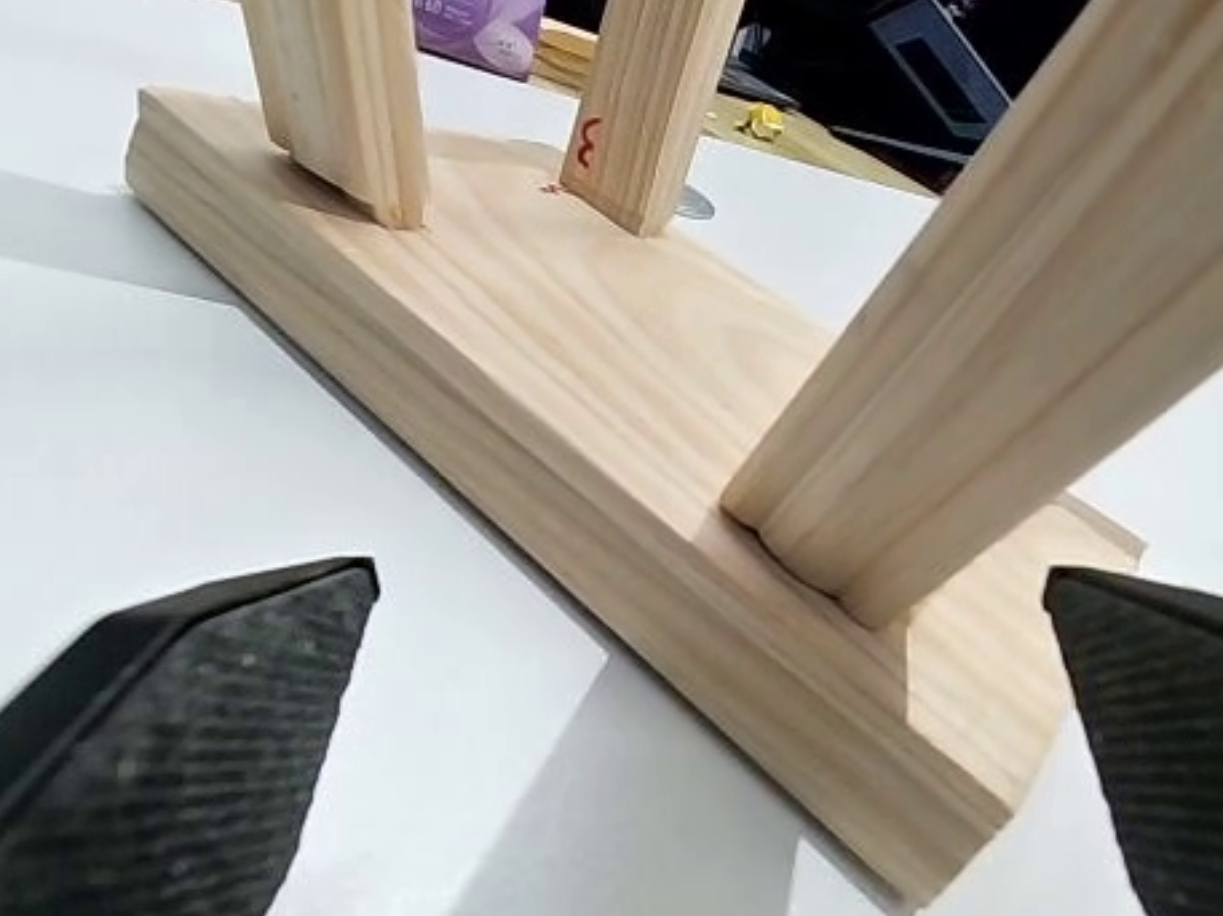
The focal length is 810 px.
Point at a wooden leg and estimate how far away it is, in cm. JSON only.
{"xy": [662, 30], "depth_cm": 23.3}
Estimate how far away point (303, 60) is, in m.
0.174
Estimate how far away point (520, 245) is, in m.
0.217
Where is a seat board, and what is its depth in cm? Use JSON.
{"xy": [541, 368], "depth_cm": 16.5}
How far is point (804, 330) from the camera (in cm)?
23.7
